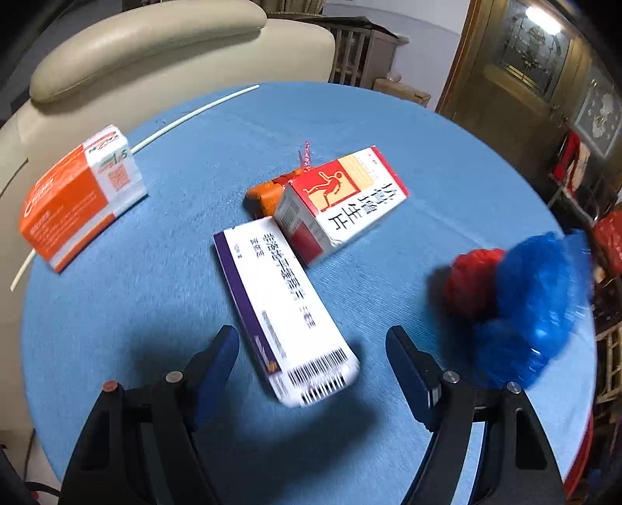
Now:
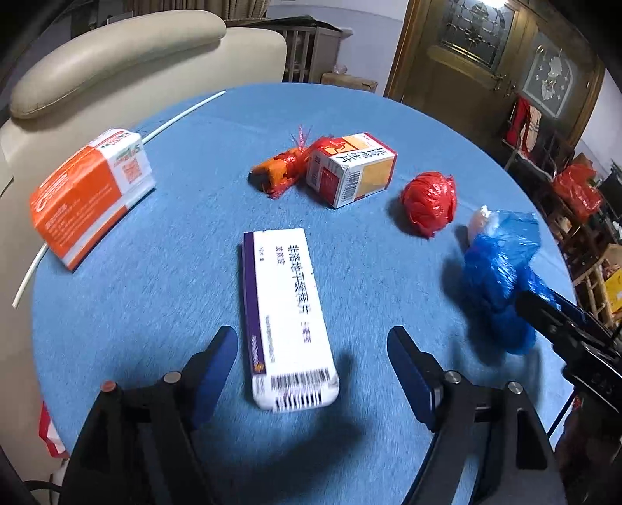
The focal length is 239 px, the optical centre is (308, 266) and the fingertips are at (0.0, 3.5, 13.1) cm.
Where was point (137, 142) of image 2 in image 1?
[124, 148]
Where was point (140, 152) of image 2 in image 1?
[128, 158]
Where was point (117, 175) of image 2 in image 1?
[103, 182]
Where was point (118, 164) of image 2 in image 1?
[103, 171]
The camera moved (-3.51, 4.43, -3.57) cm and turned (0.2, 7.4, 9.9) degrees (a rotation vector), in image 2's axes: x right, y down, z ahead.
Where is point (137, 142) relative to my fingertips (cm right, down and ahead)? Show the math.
Same point in image 1: (124, 148)
Lens distortion: too large to triangulate
Depth by eye ≈ 16.1 cm
Right of the camera ≈ -16.2 cm
Down from the camera ≈ -11.8 cm
Offset = (right, down, depth) - fingertips = (-16.2, -11.8, 16.1) - (0.0, 3.5, 13.1) = (-16.2, -15.3, 3.0) cm
Between the fingers? no
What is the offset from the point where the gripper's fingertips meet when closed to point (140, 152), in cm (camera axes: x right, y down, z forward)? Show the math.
Same point in image 1: (128, 158)
Lens distortion: too large to triangulate
Depth by eye ≈ 16.9 cm
Right of the camera ≈ -16.2 cm
Down from the camera ≈ -11.1 cm
Offset = (right, down, depth) - fingertips = (-16.2, -11.1, 16.9) - (0.0, 3.5, 13.1) = (-16.2, -14.6, 3.8) cm
Between the fingers? no
